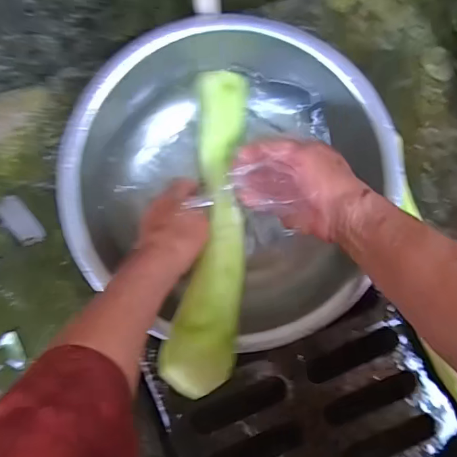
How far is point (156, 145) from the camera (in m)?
0.422
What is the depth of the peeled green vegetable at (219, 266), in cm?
42.6
